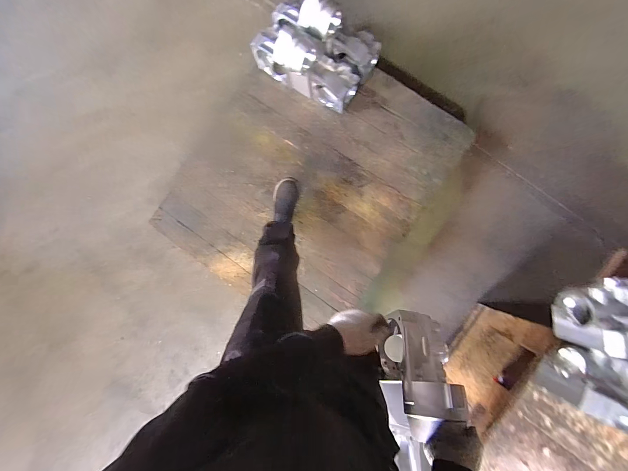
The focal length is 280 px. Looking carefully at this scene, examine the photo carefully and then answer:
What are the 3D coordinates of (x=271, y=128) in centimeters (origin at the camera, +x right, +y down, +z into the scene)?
(-19.8, -50.9, 131.4)

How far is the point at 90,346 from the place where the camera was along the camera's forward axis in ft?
4.763

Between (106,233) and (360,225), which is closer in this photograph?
(360,225)

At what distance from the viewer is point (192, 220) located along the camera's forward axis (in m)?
1.316

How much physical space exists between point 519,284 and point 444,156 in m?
0.621

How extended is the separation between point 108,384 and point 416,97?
2175 millimetres

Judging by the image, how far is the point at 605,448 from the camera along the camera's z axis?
79.3 centimetres

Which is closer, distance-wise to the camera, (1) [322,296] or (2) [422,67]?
(1) [322,296]

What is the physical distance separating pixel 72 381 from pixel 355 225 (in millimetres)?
1769

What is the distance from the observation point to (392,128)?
1303 millimetres

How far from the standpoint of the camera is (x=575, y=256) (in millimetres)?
1299

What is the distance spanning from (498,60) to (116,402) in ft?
9.033

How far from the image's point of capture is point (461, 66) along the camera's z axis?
1614mm

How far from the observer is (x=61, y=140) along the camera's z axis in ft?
4.357

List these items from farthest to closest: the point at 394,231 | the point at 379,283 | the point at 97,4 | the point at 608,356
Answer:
1. the point at 97,4
2. the point at 379,283
3. the point at 394,231
4. the point at 608,356

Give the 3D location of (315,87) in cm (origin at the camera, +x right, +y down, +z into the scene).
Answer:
(0.7, -64.1, 120.2)

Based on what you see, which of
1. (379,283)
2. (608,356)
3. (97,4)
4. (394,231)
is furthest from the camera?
(97,4)

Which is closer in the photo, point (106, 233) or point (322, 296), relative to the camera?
point (322, 296)

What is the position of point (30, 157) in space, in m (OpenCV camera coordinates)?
(-1.364, -0.375, 1.335)

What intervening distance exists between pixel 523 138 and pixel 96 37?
96.54 inches

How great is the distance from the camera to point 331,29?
1071 mm

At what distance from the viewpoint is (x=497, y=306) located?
1.165m

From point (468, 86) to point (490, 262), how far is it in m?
1.045
